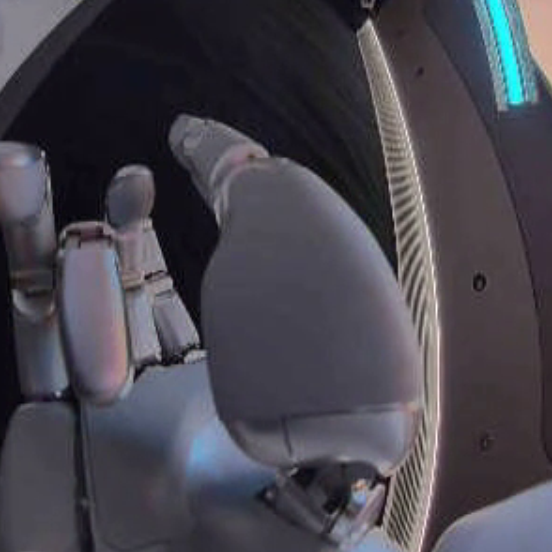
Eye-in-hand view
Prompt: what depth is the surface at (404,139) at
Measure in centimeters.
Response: It's roughly 164.2 centimeters from the lens.

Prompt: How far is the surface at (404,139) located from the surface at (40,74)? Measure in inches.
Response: They're about 78.6 inches apart.

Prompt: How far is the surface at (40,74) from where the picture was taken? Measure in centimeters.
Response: Close to 15.8 centimeters.

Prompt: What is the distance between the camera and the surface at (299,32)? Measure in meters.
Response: Approximately 1.347 meters.

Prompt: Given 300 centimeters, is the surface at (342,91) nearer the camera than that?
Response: yes

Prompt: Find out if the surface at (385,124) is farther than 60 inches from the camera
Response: yes

